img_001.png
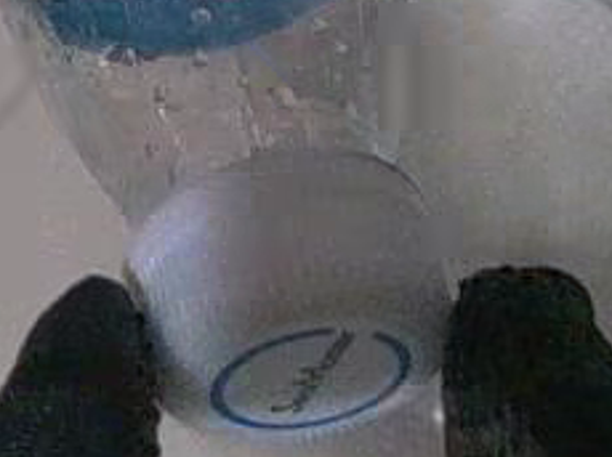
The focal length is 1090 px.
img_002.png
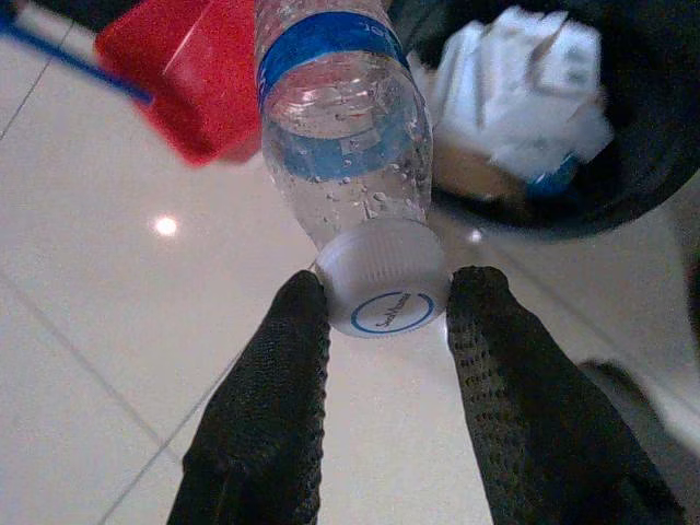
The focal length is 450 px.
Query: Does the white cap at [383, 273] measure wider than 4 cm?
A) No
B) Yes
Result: A
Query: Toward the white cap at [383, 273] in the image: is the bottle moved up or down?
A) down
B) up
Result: A
